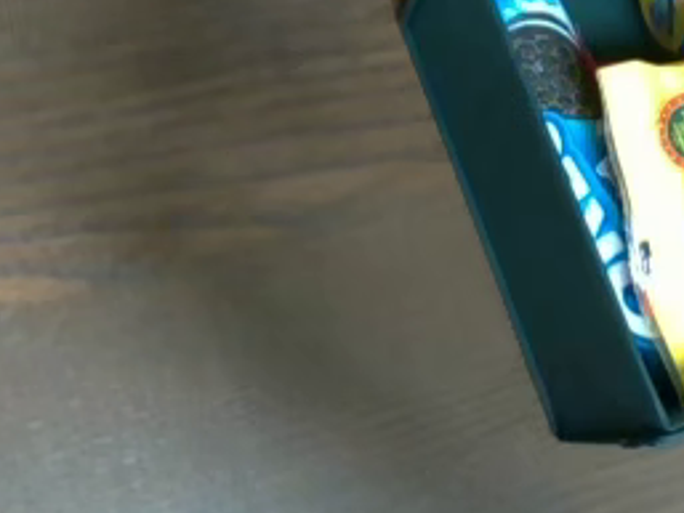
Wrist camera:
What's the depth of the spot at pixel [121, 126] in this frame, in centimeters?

That's 33.4 centimeters.

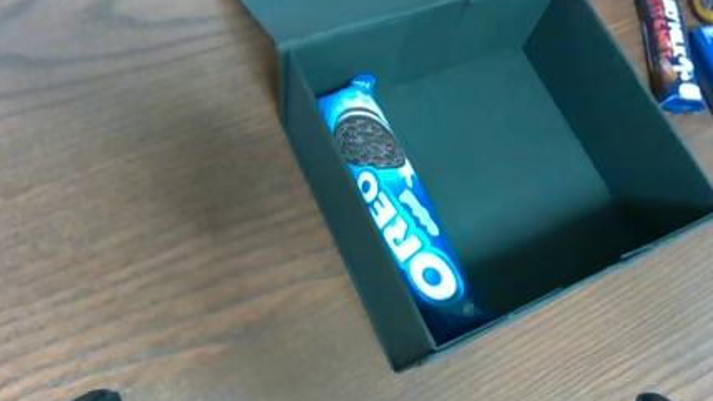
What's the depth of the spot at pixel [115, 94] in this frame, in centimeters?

That's 36.6 centimeters.

